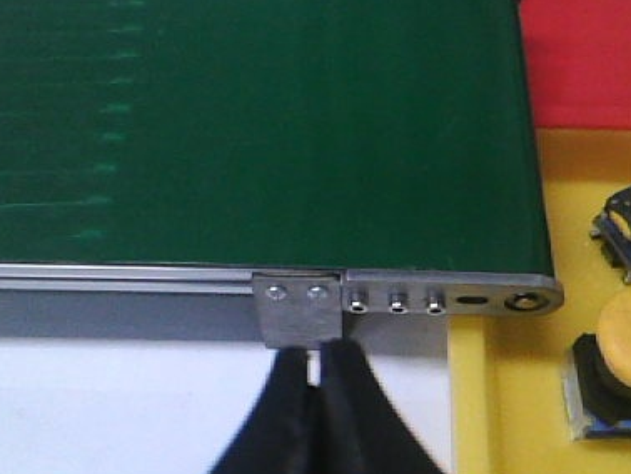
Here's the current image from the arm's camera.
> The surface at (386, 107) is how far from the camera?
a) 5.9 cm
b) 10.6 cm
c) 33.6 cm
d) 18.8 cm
c
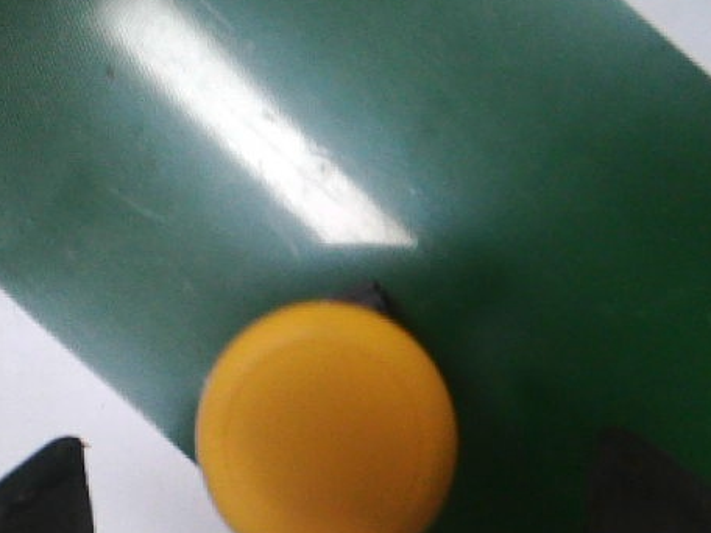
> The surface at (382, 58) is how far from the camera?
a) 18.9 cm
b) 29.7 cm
a
